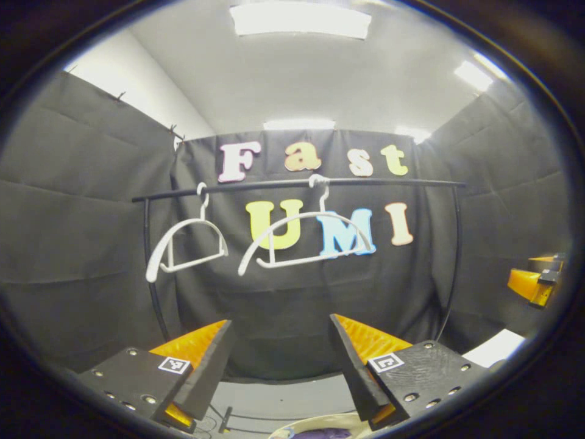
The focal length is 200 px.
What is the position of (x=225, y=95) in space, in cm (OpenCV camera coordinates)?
(-80.5, -182.8, 192.2)

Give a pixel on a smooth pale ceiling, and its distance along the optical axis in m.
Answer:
(311,79), 1.742 m

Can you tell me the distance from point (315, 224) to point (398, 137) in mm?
1046

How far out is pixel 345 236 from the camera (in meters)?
1.110

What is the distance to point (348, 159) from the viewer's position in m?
1.213

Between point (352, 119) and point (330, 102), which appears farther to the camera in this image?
point (352, 119)

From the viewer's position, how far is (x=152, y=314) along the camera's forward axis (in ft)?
2.318

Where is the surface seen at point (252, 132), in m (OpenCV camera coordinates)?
(-0.273, -0.717, 1.252)

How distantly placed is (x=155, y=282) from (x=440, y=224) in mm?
1722

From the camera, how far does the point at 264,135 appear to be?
49.28 inches

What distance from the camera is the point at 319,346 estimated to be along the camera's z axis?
97.2cm

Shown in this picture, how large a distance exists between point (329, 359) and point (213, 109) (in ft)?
11.170

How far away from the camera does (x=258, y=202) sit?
1141mm

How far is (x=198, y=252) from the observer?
101.5 cm

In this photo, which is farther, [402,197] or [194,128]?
[194,128]

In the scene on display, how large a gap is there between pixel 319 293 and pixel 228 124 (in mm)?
3032

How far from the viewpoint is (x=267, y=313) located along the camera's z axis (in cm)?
96.6

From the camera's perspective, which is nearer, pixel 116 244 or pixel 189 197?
pixel 116 244
